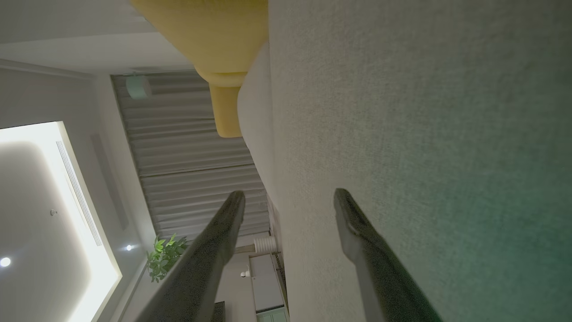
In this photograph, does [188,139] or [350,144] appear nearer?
[350,144]

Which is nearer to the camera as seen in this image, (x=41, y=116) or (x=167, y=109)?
(x=41, y=116)

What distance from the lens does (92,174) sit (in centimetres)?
289.2

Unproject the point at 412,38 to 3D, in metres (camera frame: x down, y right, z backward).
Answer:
(-0.060, 0.054, -0.092)

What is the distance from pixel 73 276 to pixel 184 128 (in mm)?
2386

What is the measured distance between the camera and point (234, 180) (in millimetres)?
3949

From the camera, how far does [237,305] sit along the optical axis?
9.236 ft

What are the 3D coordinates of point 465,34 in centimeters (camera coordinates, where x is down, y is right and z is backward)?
(-4.9, 6.1, -7.2)

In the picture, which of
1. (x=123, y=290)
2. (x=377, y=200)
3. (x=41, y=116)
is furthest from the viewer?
(x=123, y=290)

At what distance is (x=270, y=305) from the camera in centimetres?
243.4

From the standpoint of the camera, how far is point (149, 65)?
8.564 feet

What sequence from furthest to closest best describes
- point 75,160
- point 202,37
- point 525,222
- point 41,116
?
point 75,160
point 41,116
point 202,37
point 525,222

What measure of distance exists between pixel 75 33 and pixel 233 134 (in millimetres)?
1701

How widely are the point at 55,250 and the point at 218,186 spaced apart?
219.5cm

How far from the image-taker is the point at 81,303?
2537 mm

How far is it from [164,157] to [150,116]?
0.663 metres

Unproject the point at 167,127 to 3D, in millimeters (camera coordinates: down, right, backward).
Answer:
(-819, -1872, -3461)

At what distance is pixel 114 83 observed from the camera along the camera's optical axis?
3.131m

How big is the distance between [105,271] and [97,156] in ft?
5.350

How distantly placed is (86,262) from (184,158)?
75.05 inches

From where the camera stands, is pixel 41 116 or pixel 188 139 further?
pixel 188 139

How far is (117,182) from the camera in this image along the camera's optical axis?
11.377 feet

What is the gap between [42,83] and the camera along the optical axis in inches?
86.21
